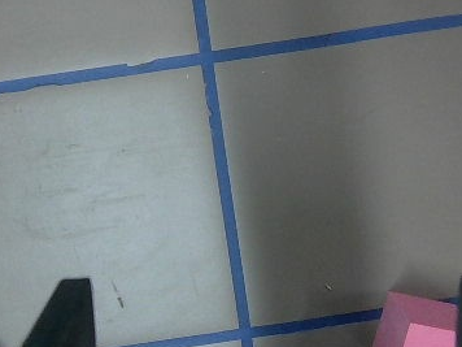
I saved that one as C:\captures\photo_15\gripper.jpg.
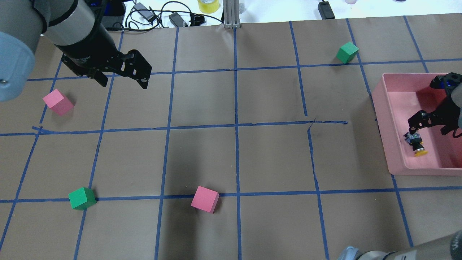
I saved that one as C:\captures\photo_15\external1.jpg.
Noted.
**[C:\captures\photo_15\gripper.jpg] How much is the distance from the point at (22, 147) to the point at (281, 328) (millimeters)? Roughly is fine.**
263mm.

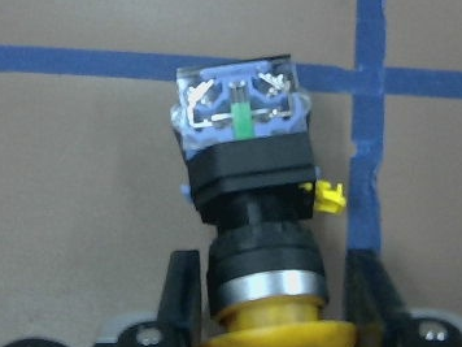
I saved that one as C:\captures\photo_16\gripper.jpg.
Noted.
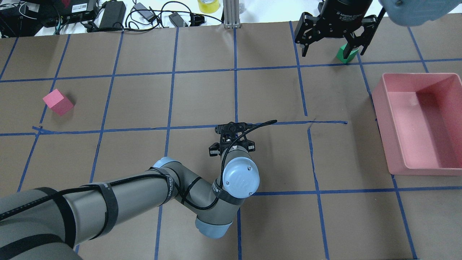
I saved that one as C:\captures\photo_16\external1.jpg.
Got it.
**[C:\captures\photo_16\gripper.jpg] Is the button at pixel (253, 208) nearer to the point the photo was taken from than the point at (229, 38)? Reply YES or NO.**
YES.

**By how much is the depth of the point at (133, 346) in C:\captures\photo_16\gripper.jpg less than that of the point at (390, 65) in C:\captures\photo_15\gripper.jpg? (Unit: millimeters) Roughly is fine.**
371mm.

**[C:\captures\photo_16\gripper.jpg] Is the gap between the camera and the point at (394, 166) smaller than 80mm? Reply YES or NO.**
NO.

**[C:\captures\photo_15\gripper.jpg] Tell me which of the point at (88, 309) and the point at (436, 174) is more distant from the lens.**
The point at (436, 174).

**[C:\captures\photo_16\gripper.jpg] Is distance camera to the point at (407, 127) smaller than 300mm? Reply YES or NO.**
YES.

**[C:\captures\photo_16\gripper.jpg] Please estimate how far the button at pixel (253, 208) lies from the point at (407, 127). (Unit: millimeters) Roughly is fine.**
63mm.

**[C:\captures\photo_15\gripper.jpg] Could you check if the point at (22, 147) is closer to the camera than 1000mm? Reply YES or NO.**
YES.

